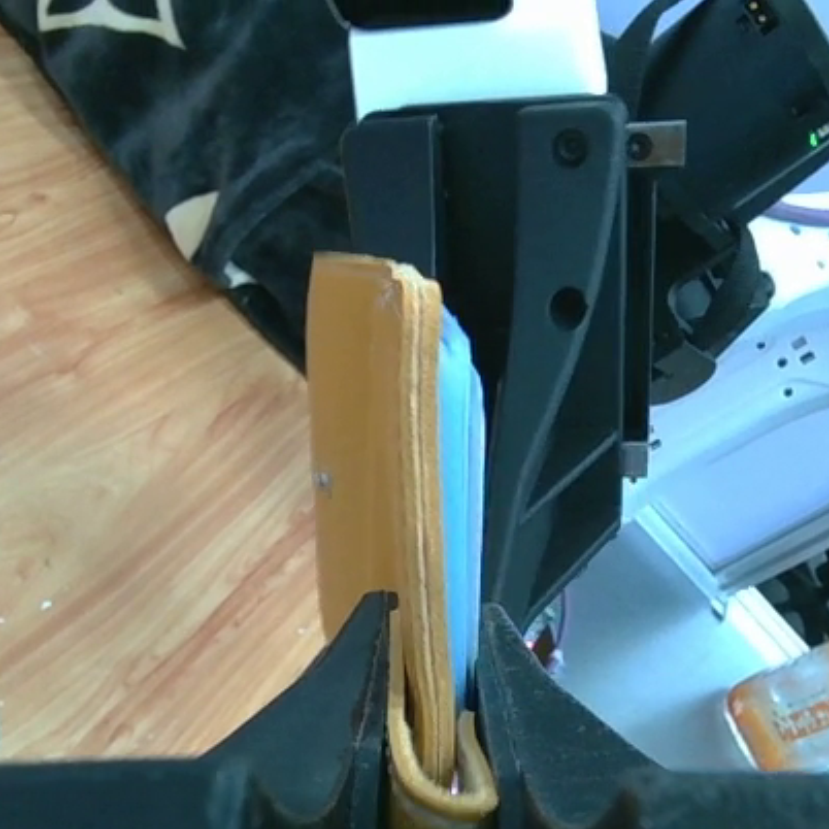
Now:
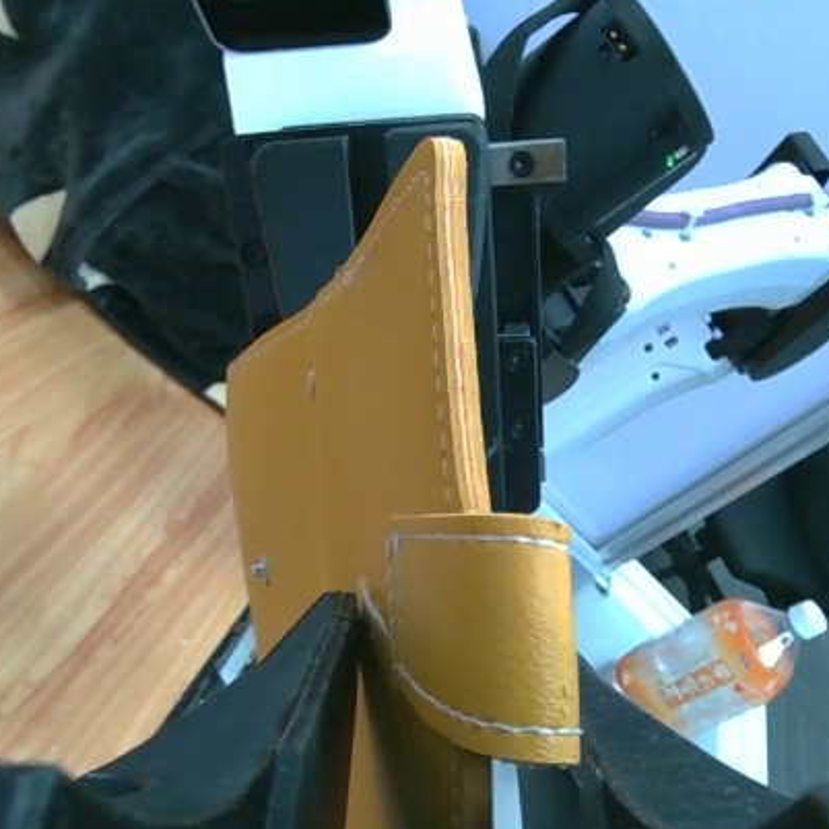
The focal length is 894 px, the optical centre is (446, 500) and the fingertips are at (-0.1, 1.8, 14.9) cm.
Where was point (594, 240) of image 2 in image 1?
[732, 225]
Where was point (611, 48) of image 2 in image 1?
[750, 20]
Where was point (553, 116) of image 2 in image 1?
[684, 95]
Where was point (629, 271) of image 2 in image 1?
[773, 265]
